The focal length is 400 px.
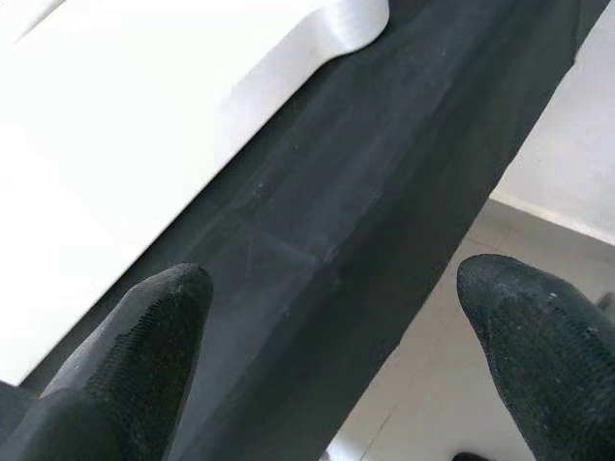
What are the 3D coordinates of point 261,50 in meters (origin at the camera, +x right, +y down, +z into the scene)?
(-0.028, -0.112, 0.245)

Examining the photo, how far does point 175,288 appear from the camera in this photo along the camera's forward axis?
0.270 feet

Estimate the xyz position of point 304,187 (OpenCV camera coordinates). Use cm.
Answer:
(-0.2, -2.5, 23.1)

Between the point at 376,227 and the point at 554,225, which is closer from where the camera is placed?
the point at 376,227

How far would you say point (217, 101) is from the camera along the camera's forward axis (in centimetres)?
24.3

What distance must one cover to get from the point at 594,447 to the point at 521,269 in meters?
0.034

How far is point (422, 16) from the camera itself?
0.851ft

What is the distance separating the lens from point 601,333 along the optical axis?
2.45 inches

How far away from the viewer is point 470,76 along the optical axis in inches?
9.31

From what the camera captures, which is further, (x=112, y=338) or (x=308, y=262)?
(x=308, y=262)

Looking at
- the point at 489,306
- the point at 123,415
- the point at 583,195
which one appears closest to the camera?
the point at 123,415

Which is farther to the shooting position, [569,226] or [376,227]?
[569,226]

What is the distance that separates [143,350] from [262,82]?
0.718 feet

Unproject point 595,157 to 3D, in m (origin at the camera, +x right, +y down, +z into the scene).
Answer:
(0.443, -0.113, 0.602)

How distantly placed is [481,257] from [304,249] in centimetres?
12.5

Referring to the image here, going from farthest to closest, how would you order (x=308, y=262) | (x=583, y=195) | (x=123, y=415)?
(x=583, y=195) → (x=308, y=262) → (x=123, y=415)

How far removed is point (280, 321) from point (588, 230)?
30.09 inches

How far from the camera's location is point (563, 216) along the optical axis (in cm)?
75.2

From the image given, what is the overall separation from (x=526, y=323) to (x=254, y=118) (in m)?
0.223

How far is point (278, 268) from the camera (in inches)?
8.37

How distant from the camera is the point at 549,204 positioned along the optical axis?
752 mm

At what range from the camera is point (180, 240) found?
241 millimetres

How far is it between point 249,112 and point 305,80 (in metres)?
0.047
